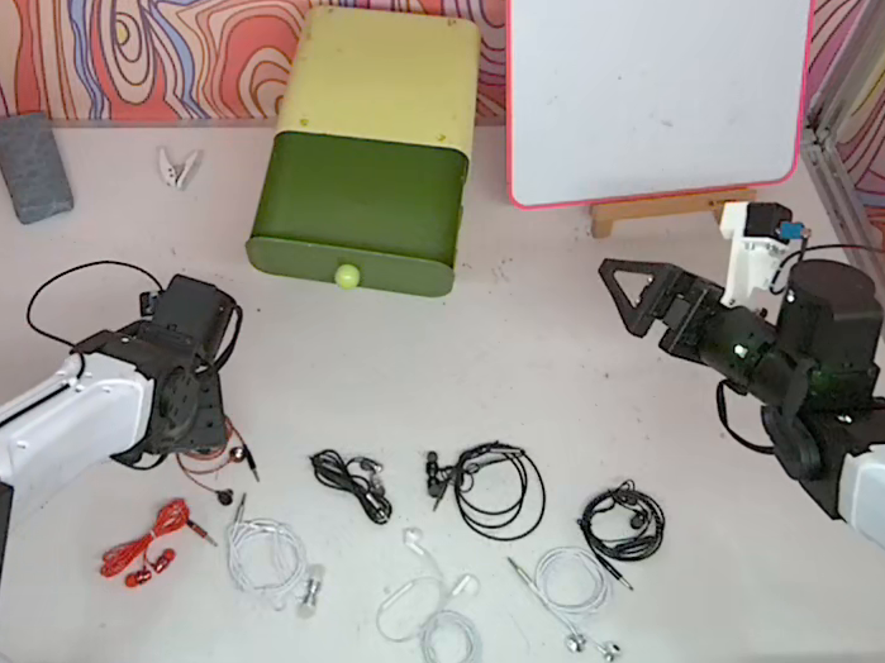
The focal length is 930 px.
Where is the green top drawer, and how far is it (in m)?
(365, 211), 0.940 m
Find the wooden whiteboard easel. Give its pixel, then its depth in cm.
(602, 216), 107.6 cm
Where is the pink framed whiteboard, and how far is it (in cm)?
(648, 75), 102.7 cm
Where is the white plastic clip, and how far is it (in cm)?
(170, 176), 114.2 cm
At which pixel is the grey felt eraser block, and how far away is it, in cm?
(27, 147), 116.6 cm
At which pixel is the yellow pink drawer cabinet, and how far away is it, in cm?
(364, 72), 97.3 cm
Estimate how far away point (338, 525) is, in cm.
89.3
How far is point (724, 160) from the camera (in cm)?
108.1
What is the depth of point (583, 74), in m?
1.020
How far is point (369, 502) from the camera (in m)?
0.893
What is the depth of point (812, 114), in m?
1.252
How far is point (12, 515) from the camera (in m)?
0.476
